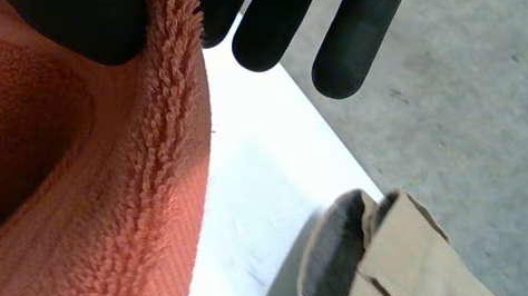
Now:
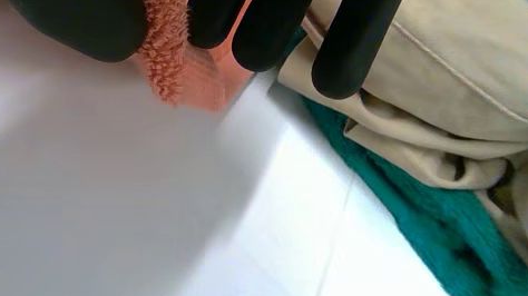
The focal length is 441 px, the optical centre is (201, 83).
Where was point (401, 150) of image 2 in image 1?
out of view
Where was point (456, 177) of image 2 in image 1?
out of view
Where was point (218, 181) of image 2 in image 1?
out of view
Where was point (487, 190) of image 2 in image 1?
out of view
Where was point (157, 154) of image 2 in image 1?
out of view
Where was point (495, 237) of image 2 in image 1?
out of view
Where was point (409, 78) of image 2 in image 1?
out of view
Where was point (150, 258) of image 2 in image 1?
out of view
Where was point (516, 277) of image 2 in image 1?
out of view
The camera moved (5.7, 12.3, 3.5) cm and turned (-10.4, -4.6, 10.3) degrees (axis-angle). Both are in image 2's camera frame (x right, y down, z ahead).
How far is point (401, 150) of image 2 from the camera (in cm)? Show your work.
Same point in image 1: out of view, so can't triangulate
Depth ~ 21.7 cm
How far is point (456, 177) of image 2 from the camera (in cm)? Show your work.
Same point in image 1: out of view, so can't triangulate
Depth ~ 21.9 cm
